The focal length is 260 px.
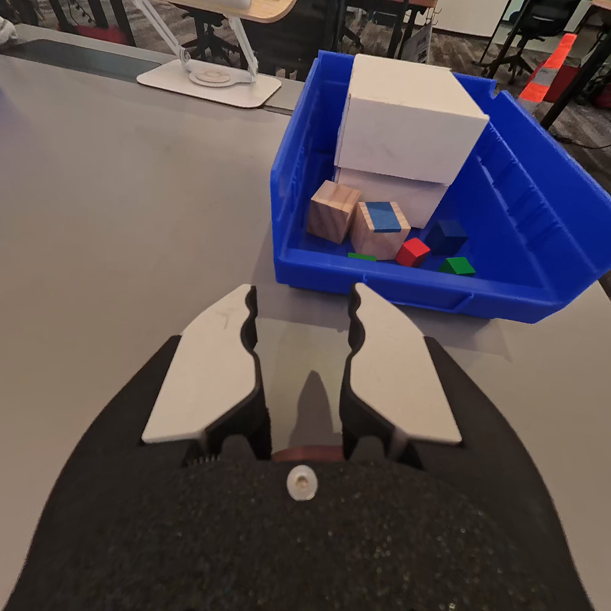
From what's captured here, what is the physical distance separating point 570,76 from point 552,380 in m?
4.466

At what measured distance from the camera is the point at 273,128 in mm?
403

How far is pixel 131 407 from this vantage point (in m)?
0.067

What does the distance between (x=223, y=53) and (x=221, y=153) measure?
3.003 metres

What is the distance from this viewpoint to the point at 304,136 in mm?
220

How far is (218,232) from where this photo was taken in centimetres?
25.8

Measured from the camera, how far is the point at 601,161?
2.140 metres

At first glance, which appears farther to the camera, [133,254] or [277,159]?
[133,254]

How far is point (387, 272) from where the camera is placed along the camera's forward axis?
0.179 meters

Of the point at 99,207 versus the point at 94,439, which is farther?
the point at 99,207

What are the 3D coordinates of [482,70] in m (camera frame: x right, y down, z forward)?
(2.402, -3.186, 3.470)

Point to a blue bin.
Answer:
(373,284)

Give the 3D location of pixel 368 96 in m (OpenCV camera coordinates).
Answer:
(0.049, -0.160, 0.197)

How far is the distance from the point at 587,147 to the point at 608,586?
354.8cm

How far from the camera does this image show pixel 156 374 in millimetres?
76

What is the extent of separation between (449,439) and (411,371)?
0.068 feet

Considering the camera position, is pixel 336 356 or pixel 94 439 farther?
pixel 336 356

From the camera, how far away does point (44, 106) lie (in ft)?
1.197

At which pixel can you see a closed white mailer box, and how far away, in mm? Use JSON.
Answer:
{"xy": [406, 125], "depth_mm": 203}
